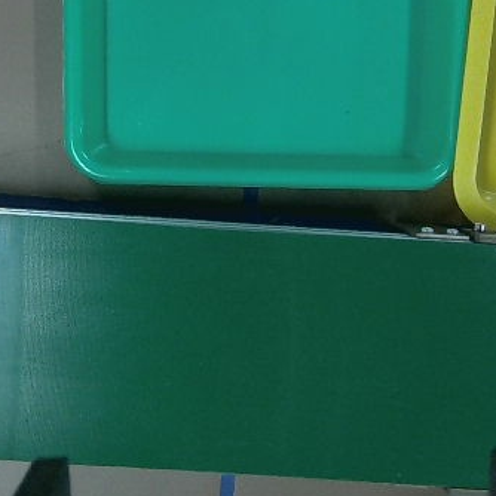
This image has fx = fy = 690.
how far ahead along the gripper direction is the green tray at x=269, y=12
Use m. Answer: roughly 0.311 m
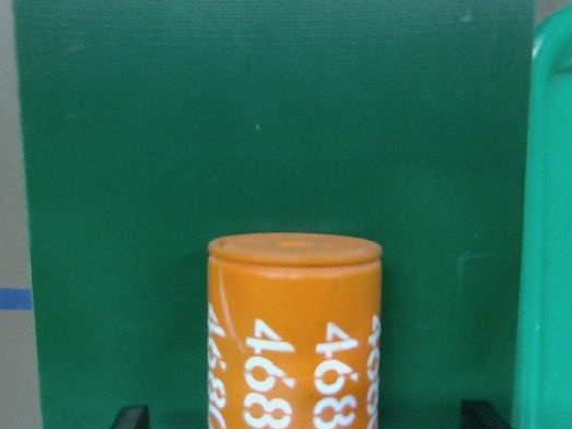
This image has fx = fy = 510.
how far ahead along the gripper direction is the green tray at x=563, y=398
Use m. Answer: roughly 0.070 m
